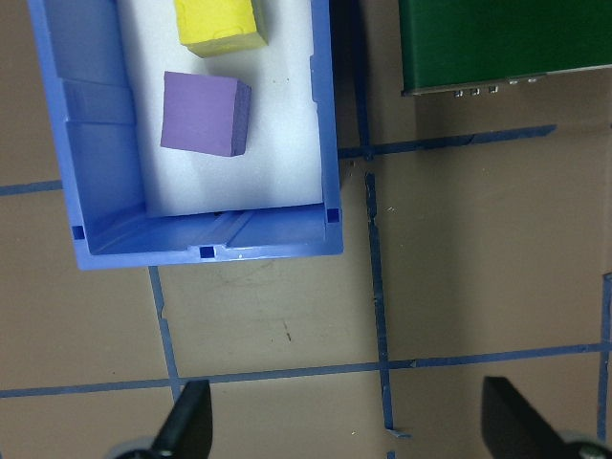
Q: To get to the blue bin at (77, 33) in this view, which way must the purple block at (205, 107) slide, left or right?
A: Left
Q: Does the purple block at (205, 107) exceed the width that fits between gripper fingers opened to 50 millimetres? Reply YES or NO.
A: YES
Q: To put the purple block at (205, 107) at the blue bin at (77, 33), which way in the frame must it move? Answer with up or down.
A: Up
